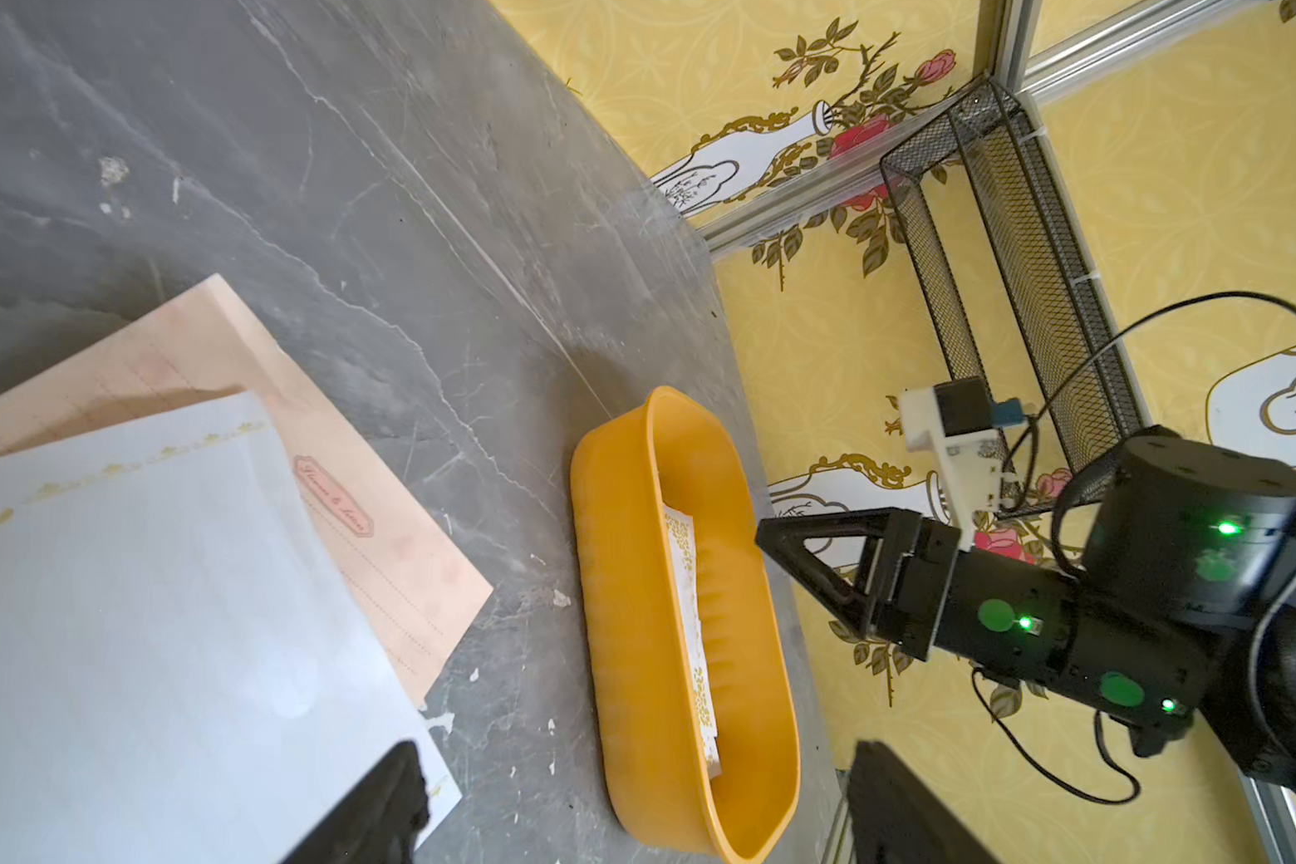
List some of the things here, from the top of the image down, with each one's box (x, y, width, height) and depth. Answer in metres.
- black wire mesh basket: [880, 78, 264, 394]; 0.584 m
- white paper sheet: [662, 505, 60, 273]; 0.397 m

